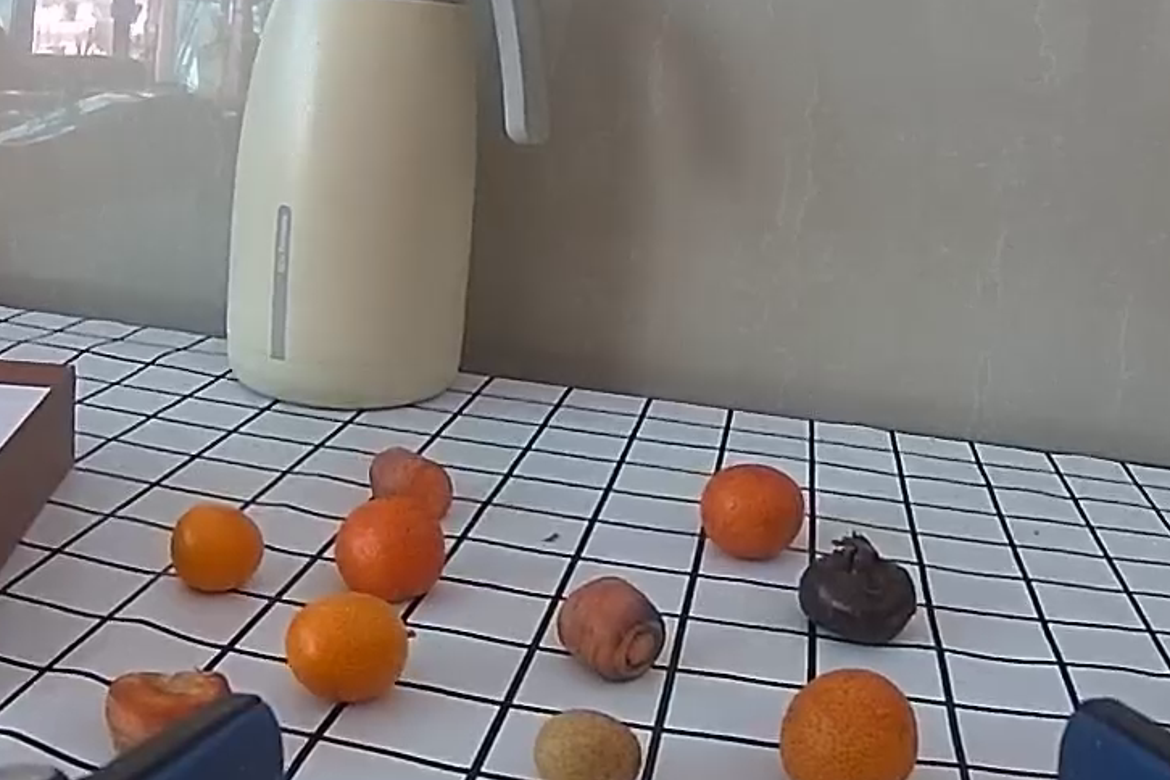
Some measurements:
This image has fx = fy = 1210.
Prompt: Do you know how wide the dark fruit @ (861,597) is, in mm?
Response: 43

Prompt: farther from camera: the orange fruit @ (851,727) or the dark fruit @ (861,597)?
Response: dark fruit

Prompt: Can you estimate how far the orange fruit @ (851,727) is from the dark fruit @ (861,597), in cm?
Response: 11.7

